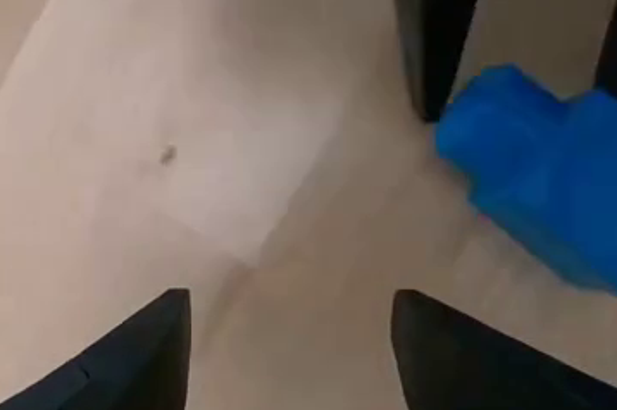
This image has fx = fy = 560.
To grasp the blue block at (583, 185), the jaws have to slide right.
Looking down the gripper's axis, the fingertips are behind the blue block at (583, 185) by 0.020 metres.
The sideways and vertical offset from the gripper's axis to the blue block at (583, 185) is 0.065 metres right and 0.022 metres up.
